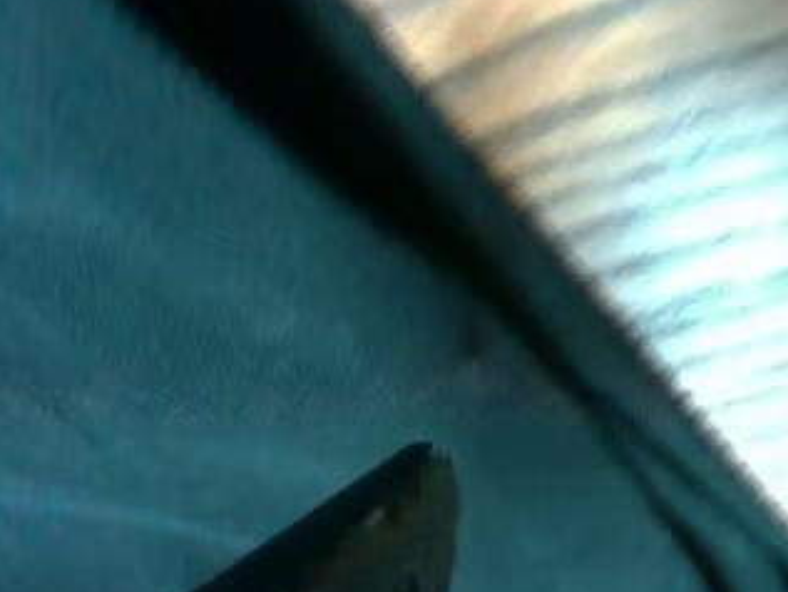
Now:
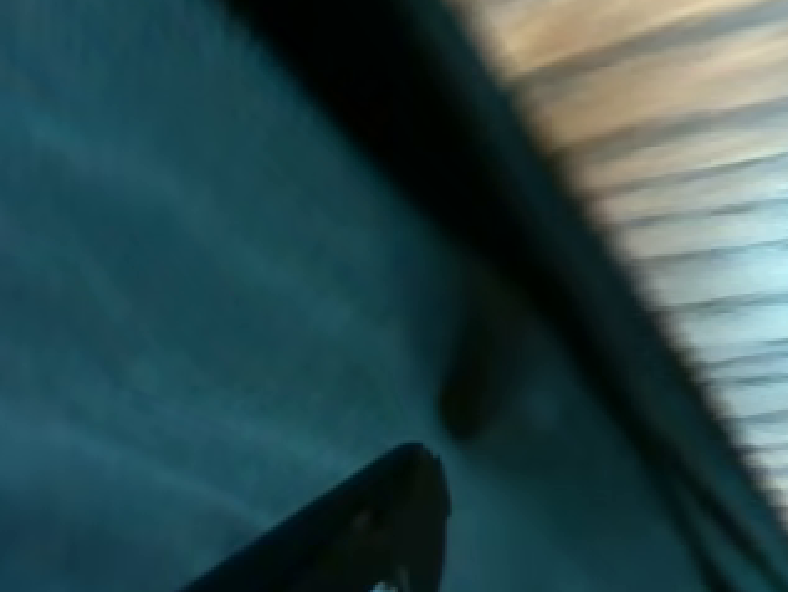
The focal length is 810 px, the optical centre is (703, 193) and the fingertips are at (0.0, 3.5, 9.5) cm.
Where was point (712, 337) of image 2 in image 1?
[638, 292]
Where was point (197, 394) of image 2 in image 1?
[147, 414]
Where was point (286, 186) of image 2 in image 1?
[225, 203]
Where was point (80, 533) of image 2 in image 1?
out of view
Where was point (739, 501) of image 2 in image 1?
[686, 448]
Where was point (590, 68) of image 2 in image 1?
[494, 62]
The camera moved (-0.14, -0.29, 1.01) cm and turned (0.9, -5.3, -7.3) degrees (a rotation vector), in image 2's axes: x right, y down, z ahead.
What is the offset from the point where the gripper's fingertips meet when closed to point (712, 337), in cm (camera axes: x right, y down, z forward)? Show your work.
In image 1: (638, 292)
Lens distortion: small
Without the rotation = (638, 292) rotated by (-0.9, 5.3, 7.3) degrees = (700, 300)
Disparity in y = 300 - 337 = -37 px
Pixels from centre = 300 - 193 = 107 px
Depth = (focal length * move down - pixels from centre * move ahead) / disparity = (810 * (-0.29) - 107 * 1.01) / (-37) = (-234.9 - 108.07) / (-37) = -342.97 / (-37) = 9.3 cm
Right of the camera = (x - centre x) * depth / focal length = (712 - 703) * 9.3 / 810 = 0.1 cm
Down from the camera = (y - centre y) * depth / focal length = (337 - 193) * 9.3 / 810 = 1.7 cm
Offset = (right, down, depth) - fingertips = (0.1, 1.7, 9.3) - (0.0, 3.5, 9.5) = (0.1, -1.8, -0.2) cm
Would closing now pinch that exact spot? maybe
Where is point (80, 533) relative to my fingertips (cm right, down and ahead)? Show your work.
In image 1: out of view, so can't triangulate
Estimated depth ~ 15.1 cm
Right of the camera ~ -11.8 cm
Down from the camera ~ 6.4 cm
Offset = (right, down, depth) - fingertips = (-11.8, 6.4, 15.1) - (0.0, 3.5, 9.5) = (-11.8, 2.9, 5.6) cm
Would closing now pinch that exact spot? no
